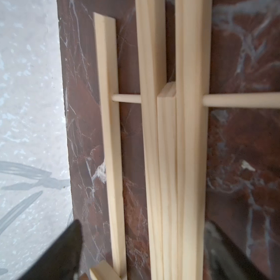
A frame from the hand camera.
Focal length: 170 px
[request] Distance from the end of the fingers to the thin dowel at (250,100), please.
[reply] 8.4 centimetres
